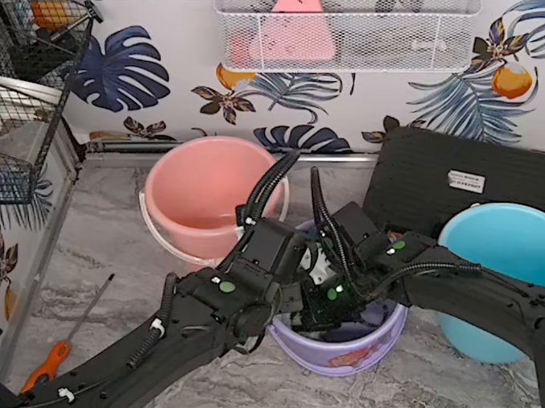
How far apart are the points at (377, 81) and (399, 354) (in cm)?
50.4
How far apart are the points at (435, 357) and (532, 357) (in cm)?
44.1
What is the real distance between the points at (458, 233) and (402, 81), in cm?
36.9
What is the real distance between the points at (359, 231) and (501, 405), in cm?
38.7
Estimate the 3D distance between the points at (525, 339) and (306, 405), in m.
0.452
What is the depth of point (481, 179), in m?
1.107
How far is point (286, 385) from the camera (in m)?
0.935
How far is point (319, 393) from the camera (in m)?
0.924
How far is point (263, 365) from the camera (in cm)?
95.6
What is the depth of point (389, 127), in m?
1.210
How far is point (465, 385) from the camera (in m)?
0.937
